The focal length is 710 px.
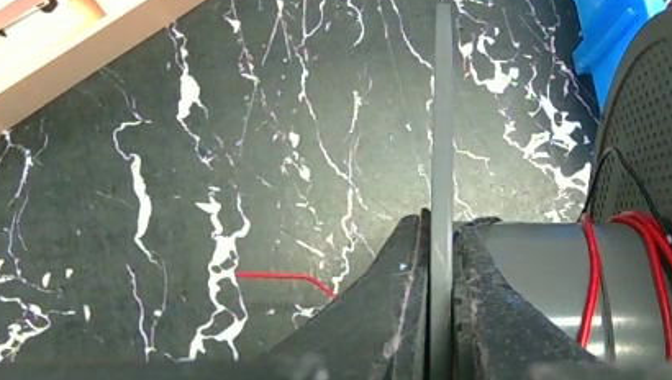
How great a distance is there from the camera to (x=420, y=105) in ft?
1.449

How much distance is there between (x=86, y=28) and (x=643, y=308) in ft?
1.114

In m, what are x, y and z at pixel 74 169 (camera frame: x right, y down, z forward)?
(-0.146, -0.012, 0.432)

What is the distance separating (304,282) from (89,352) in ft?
0.390

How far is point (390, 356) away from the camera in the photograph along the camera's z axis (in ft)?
0.266

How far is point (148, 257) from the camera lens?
421mm

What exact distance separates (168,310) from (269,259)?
6.1 cm

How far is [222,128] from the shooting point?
437 millimetres

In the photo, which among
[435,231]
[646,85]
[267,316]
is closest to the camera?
[435,231]

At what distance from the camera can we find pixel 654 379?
31mm

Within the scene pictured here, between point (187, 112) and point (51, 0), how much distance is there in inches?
3.66

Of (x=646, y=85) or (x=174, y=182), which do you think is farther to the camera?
(x=174, y=182)

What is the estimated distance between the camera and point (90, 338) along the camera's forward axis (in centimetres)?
41.2

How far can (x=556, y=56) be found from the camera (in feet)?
1.474

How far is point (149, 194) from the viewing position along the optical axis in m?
0.429

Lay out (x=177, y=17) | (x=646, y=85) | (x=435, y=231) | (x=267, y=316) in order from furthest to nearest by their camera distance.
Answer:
(x=177, y=17) > (x=267, y=316) > (x=646, y=85) > (x=435, y=231)

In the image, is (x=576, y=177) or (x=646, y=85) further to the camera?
(x=576, y=177)

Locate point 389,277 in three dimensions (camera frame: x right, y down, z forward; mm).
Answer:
(9, 14, 112)

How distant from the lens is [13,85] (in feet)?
1.311

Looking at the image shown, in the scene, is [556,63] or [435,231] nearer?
[435,231]

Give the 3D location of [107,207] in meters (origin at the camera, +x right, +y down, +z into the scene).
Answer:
(-0.127, 0.009, 0.427)

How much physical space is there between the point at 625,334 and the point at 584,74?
0.324 m

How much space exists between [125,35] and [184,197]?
0.100m
